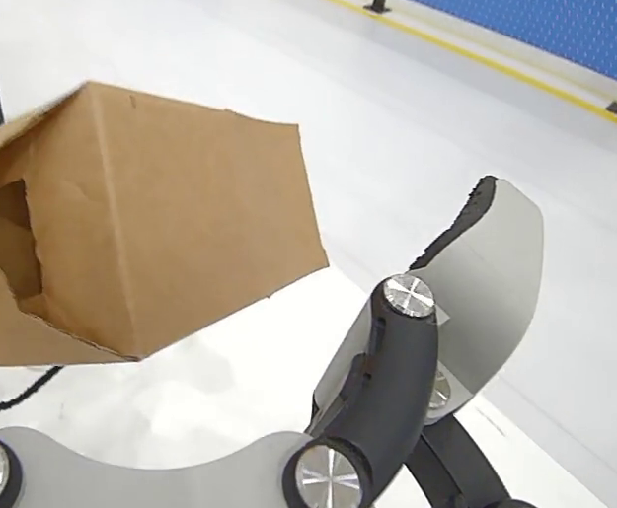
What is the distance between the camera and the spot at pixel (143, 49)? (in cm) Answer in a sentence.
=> The distance from the camera to the spot at pixel (143, 49) comes out to 204 cm.
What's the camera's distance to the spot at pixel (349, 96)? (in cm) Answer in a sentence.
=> Measured from the camera, the spot at pixel (349, 96) is 210 cm away.
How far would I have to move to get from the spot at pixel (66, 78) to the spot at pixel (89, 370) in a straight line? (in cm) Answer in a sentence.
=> Going straight from the spot at pixel (66, 78) to the spot at pixel (89, 370) covers 176 cm.
